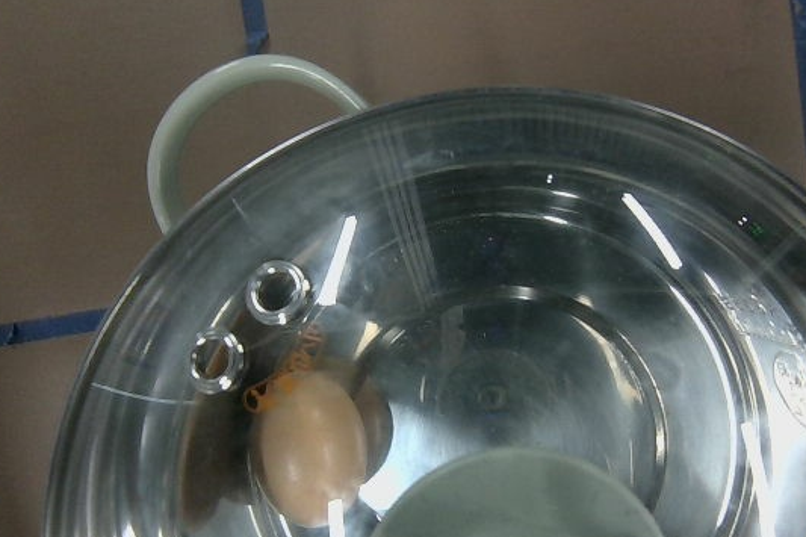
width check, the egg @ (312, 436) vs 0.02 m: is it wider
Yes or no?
Yes.
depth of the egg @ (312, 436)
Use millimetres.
252 mm.
